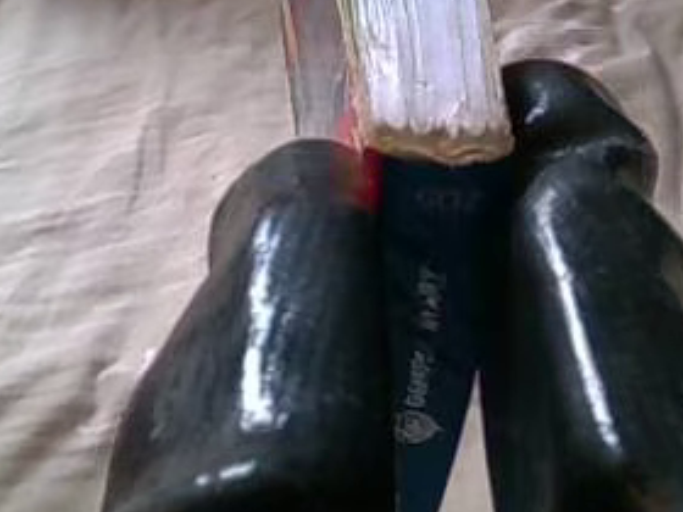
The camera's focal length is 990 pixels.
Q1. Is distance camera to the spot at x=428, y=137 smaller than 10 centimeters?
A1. Yes.

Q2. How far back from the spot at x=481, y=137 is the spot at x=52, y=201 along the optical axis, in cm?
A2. 46.6

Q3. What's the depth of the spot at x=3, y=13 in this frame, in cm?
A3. 66.6

